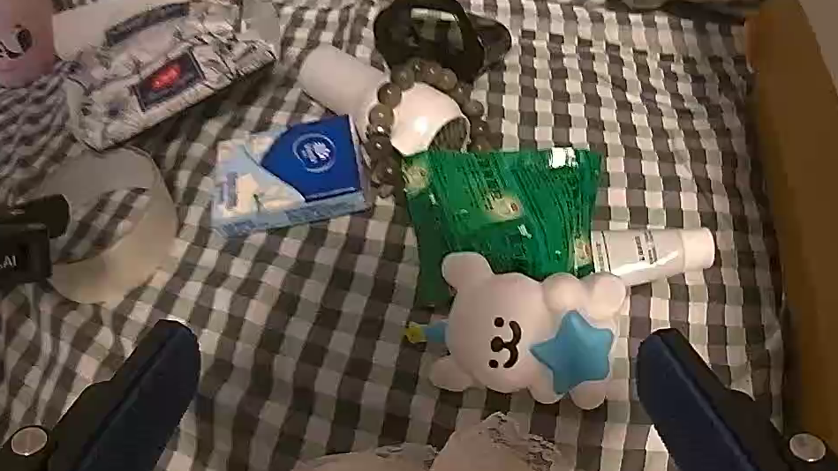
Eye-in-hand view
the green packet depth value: 0.22 m
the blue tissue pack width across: 0.07 m
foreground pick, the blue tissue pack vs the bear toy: the bear toy
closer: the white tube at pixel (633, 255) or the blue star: the blue star
